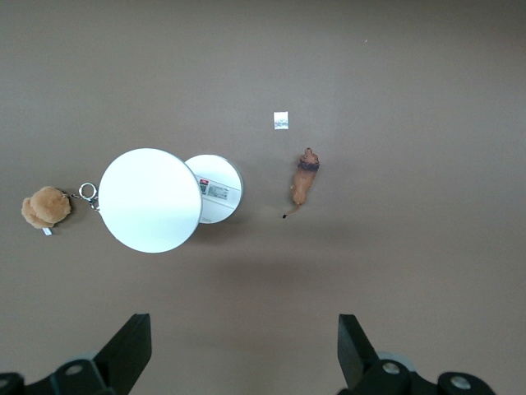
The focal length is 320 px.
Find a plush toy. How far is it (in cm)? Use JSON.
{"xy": [48, 207], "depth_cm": 54.2}
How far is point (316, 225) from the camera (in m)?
0.578
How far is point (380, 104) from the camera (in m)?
0.548
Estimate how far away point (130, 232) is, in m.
0.358
